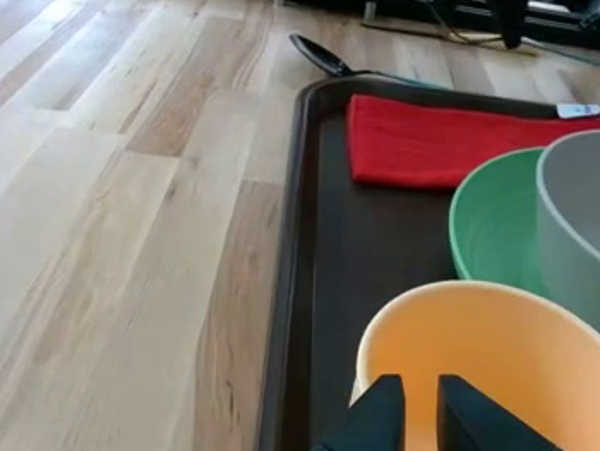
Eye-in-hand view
the pale orange round cup vs the dark brown rimmed plastic tray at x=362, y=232 gripper proximity - the pale orange round cup
